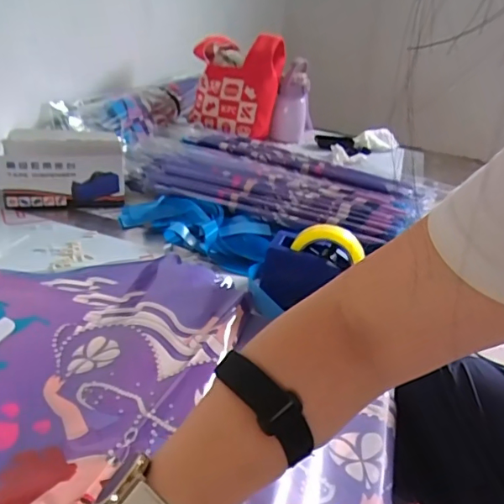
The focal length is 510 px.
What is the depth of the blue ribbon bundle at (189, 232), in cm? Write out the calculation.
Opposite edges: (126, 206), (263, 260)
Physical size ≈ 26.0 cm
Size in the image = √((263 - 126)² + (260 - 206)²) = 147 px
Depth = focal length · physical size / size in the image = 510 · 26.0 / 147 = 90.2 cm
